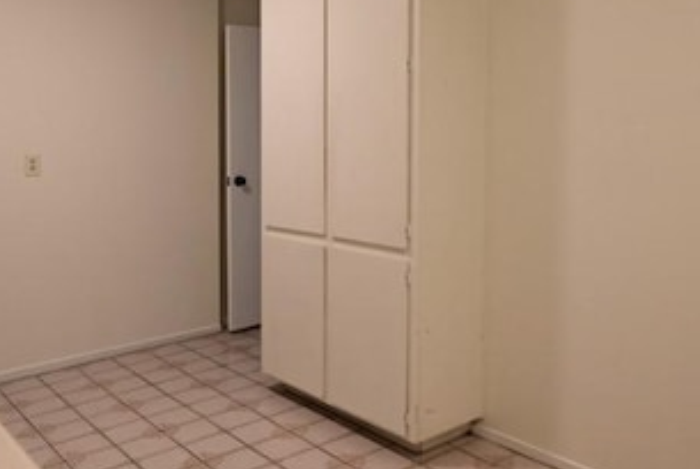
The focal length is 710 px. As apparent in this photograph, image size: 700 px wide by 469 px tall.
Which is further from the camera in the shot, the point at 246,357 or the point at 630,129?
the point at 246,357

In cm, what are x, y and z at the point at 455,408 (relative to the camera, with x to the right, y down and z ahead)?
(40, 69, 299)

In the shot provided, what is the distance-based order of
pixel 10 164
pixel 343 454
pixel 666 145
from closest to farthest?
1. pixel 666 145
2. pixel 343 454
3. pixel 10 164

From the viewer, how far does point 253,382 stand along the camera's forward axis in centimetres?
369

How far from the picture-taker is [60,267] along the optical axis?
3.76 metres

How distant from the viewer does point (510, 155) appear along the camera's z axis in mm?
2891

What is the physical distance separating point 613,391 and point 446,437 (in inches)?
27.6

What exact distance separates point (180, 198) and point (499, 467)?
2355mm

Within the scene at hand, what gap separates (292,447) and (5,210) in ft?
6.31

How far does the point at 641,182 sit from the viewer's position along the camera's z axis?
2.53m

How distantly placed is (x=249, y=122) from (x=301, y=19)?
1494mm

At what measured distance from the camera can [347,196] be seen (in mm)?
2977

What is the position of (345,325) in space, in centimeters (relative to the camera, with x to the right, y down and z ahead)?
(-3, 38, 307)

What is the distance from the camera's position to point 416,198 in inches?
107

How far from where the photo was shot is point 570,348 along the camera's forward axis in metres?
2.79

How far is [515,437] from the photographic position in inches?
119

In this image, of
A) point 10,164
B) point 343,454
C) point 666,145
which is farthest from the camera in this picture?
point 10,164

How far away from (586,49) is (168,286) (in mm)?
2693

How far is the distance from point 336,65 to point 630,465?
1.82m

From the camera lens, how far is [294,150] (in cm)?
319

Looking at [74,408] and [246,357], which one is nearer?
[74,408]

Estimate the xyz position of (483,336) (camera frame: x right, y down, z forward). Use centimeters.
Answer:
(52, 41, 305)

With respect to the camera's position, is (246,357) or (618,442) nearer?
(618,442)
